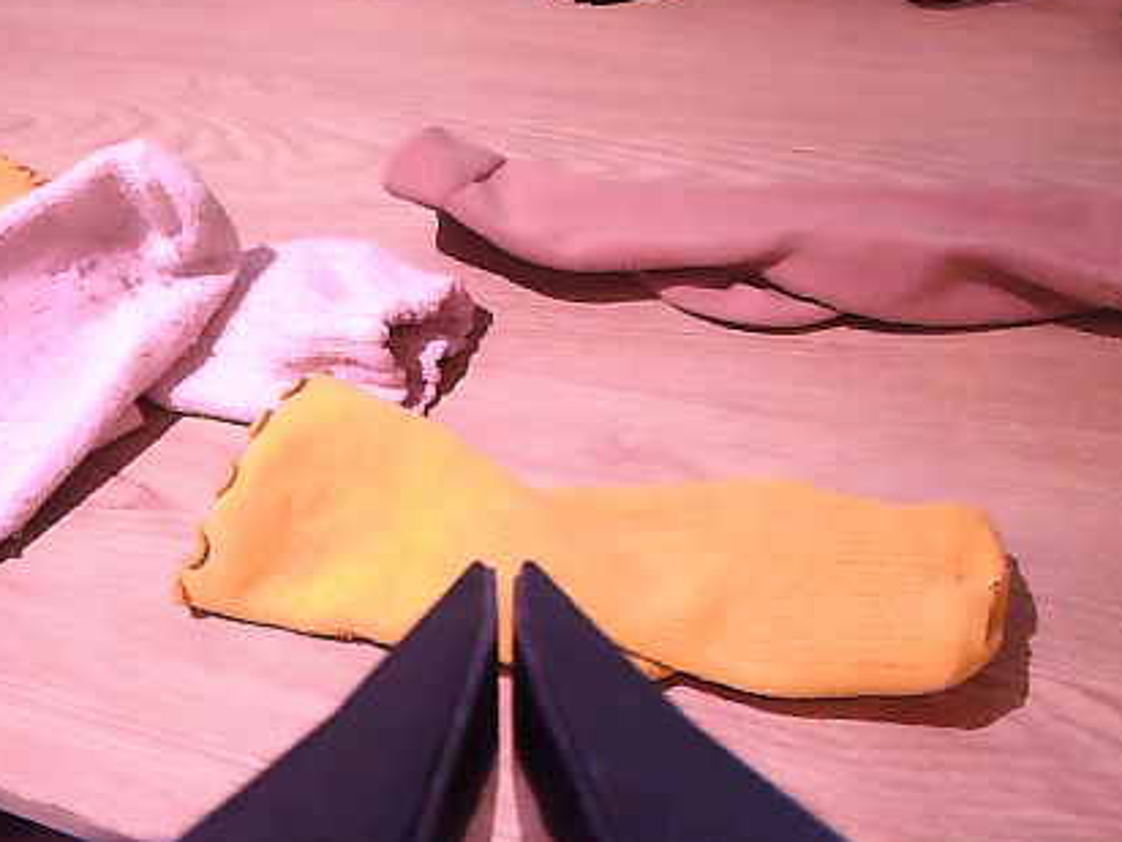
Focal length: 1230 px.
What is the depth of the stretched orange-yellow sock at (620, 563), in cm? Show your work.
Physical span ≈ 21.5 cm
Edge pixels: (224, 487), (1002, 637)
Apparent span = sqrt((1002 - 224)^2 + (637 - 487)^2) = 792 px
Distance from the camera = focal length * physical span / apparent span = 1230 * 21.5 / 792 = 33.4 cm
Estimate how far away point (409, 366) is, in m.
0.403
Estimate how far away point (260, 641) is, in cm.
35.6
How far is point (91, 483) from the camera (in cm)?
41.3
